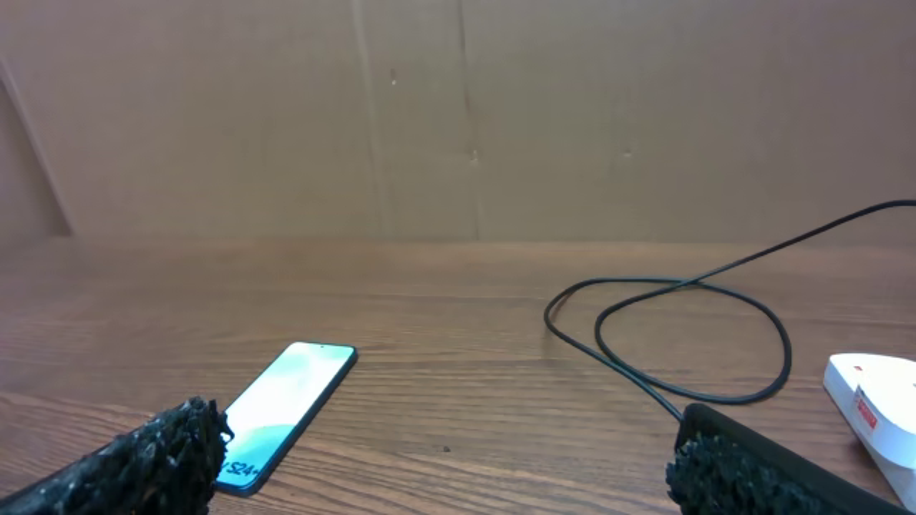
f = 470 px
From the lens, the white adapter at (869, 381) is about 280 mm away.
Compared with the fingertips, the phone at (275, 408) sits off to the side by 145 mm left.
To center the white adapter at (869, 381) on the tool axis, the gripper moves 252 mm right and 115 mm down.
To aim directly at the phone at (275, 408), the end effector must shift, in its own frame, down.
